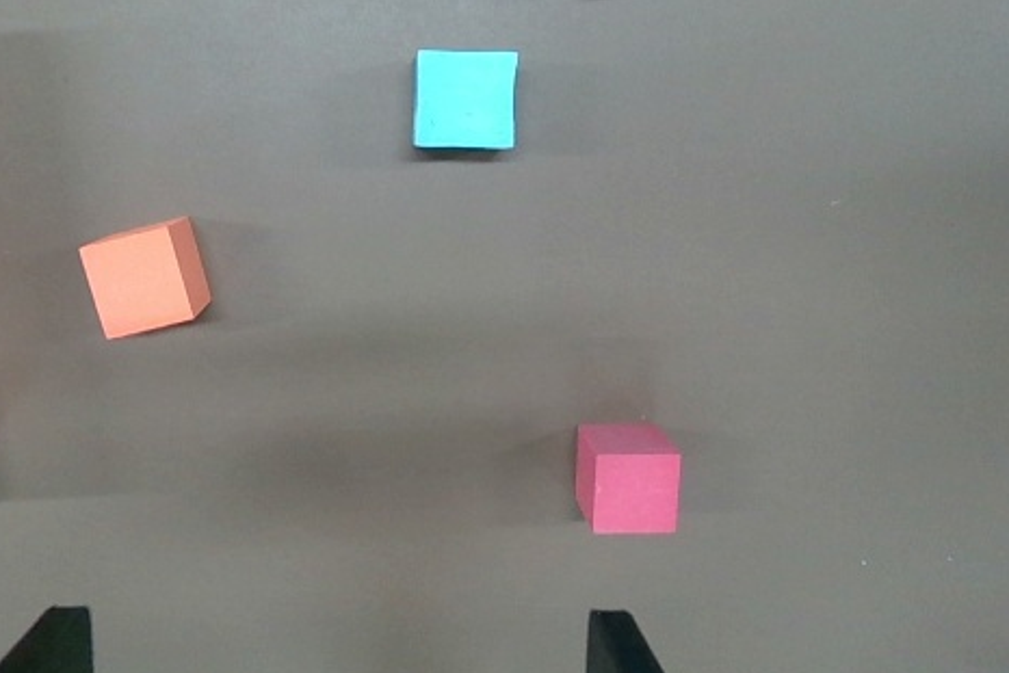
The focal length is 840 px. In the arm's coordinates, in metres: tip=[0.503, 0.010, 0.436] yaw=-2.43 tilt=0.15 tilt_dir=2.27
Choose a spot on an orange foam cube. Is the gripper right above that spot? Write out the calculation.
Orange foam cube: at (146, 275)
Going straight down, the gripper lands at: (383, 249)
Error right in the image ≈ -0.151 m
Error up in the image ≈ -0.004 m
Image right, in the arm's axes = (cos(yaw), sin(yaw)) = (cos(-2.43), sin(-2.43)) = (-0.757, -0.653)
Image up, in the arm's axes = (-sin(yaw), cos(yaw)) = (0.653, -0.757)
Move = error right × image right + error up × image up = -0.151 × (-0.757, -0.653) + (-0.004) × (0.653, -0.757) = (0.112, 0.102) m
New position = tip + move = (0.503, 0.010) + (0.112, 0.102) = (0.615, 0.112) m
Length of the move = √(0.112² + 0.102²) = 0.151 m
Lined up (within 0.02 m)? 0.151 ≥ 0.02, so no
